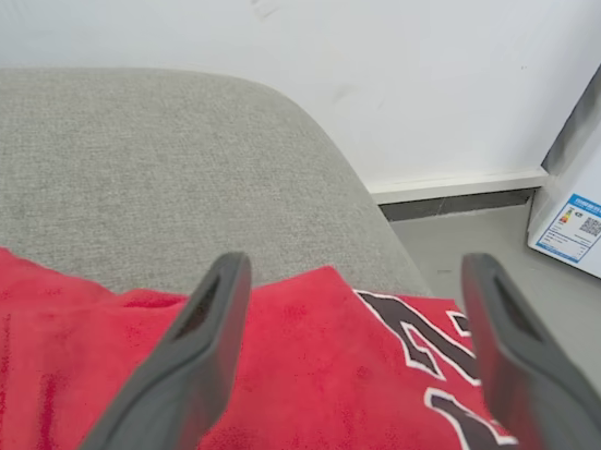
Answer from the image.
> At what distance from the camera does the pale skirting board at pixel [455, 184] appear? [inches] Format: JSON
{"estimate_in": 31}
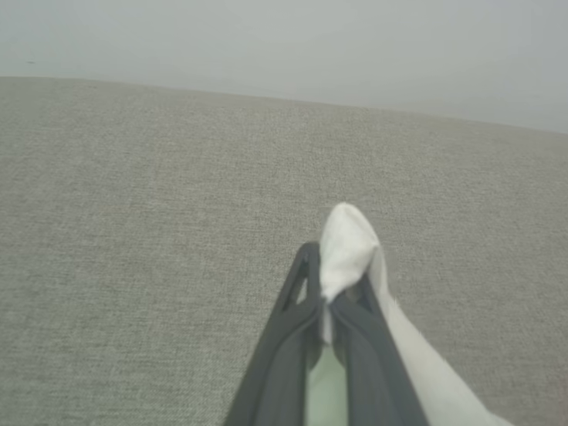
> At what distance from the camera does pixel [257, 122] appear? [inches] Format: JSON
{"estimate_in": 14}
